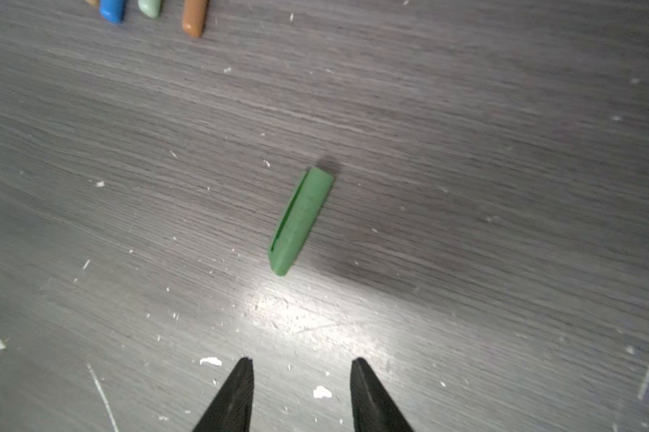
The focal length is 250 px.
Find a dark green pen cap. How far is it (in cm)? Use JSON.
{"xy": [310, 193], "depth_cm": 13.0}
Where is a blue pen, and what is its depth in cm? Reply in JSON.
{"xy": [111, 14], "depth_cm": 14.6}
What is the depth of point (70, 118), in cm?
17.0
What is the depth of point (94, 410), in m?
0.201
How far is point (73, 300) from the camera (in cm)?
19.0
